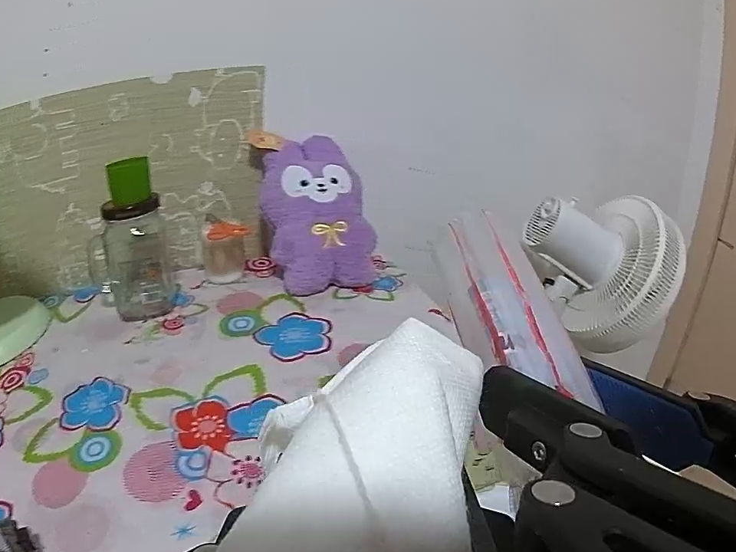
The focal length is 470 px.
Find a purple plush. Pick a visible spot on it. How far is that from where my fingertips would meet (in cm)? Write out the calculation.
Where the fingertips would meet: pixel (365, 470), depth ≈ 13.1 cm
Purple plush: pixel (313, 190), depth ≈ 56.2 cm
Ahead = object depth - fingertip depth = 56.2 - 13.1 = 43.1 cm
Right of the fingertips ≈ -6.6 cm
Down from the fingertips ≈ -22.9 cm
Straight-line distance = √(ahead² + right² + down²) = √(43.1² + (-6.6)² + (-22.9)²) = 49.3 cm
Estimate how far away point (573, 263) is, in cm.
69.1
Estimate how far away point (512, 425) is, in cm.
10.7
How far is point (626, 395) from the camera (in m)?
0.12
